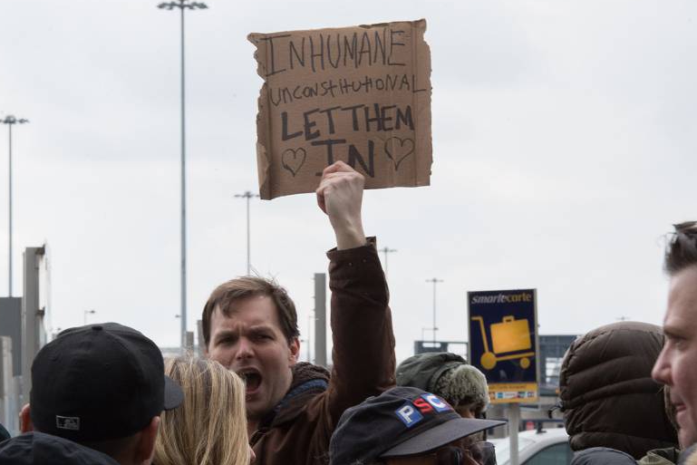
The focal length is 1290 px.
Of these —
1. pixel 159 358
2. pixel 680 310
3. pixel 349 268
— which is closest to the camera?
pixel 680 310

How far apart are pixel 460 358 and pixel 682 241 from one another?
314cm

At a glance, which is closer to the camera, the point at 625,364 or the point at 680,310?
the point at 680,310

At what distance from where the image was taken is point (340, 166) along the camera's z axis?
14.7 feet

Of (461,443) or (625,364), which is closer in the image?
(461,443)

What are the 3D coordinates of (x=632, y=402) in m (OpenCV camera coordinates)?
(0.87, 0.52, 3.97)

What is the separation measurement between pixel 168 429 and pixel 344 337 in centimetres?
61

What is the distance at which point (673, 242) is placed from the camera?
2.79 metres

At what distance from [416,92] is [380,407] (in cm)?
176

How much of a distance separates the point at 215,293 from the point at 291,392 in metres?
0.47

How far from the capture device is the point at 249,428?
190 inches

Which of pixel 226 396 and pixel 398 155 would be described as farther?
pixel 398 155

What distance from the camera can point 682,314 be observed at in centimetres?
268

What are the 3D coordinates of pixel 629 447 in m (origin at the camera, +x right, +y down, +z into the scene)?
(0.86, 0.66, 3.95)

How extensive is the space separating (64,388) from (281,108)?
1982mm

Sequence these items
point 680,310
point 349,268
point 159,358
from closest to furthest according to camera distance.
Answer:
point 680,310 → point 159,358 → point 349,268

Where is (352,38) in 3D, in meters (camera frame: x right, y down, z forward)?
(0.01, -0.73, 4.87)

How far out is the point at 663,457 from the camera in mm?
3628

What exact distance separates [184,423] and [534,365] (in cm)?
1024

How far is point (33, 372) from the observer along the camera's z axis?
129 inches

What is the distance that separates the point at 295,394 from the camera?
4689 mm

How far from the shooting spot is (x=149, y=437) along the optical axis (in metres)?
3.23

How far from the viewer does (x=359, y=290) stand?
156 inches
